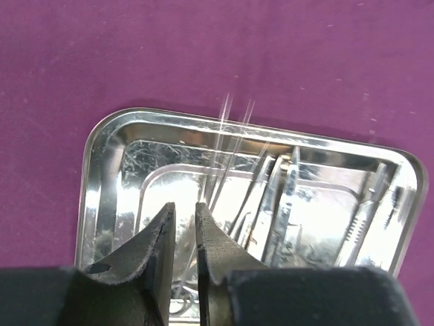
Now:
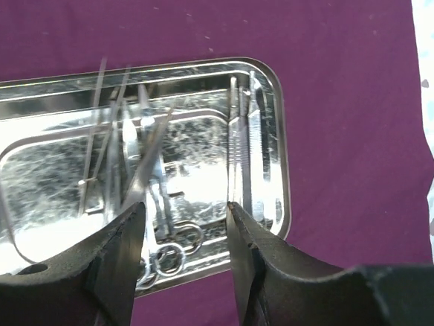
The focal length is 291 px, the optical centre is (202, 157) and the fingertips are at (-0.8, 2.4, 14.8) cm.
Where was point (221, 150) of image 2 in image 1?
[343, 226]
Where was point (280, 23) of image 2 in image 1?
out of view
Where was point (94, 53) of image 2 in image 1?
[268, 107]
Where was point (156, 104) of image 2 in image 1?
[303, 167]
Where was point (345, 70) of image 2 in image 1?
out of view
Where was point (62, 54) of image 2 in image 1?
[241, 100]
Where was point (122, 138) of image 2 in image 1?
[264, 190]
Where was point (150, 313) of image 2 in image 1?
out of view
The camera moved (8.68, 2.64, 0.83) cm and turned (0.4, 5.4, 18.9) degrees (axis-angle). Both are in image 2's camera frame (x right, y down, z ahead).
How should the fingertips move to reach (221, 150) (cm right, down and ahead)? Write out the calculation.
Same point in image 1: (343, 226)
Lens distortion: small
With the camera's turn undone = (343, 226) rotated by (-0.4, -5.4, -18.9) degrees = (325, 182)
Disparity in x = 325 - 221 = 104 px
Pixels from centre = 325 - 202 = 123 px
Depth = (focal length * move right - pixels from centre * move ahead) / disparity = (291 * 8.68 - 123 * 0.83) / 104 = (2525.88 - 102.09) / 104 = 2423.79 / 104 = 23.3 cm
Right of the camera = (x - centre x) * depth / focal length = (221 - 202) * 23.3 / 291 = 1.5 cm
Down from the camera = (y - centre y) * depth / focal length = (150 - 157) * 23.3 / 291 = -0.6 cm
Offset = (right, down, depth) - fingertips = (1.5, -0.6, 23.3) - (-0.8, 2.4, 14.8) = (2.3, -3.0, 8.5) cm
If I closed now, would that point be between the fingertips? no
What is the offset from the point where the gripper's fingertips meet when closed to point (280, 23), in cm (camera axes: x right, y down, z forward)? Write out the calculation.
Same point in image 1: out of view, so can't triangulate
Estimated depth ≈ 22.8 cm
Right of the camera = (x - centre x) * depth / focal length = (280 - 202) * 22.8 / 291 = 6.1 cm
Down from the camera = (y - centre y) * depth / focal length = (23 - 157) * 22.8 / 291 = -10.5 cm
Offset = (right, down, depth) - fingertips = (6.1, -10.5, 22.8) - (-0.8, 2.4, 14.8) = (6.9, -12.9, 8.0) cm
If I closed now, would that point be between the fingertips? no
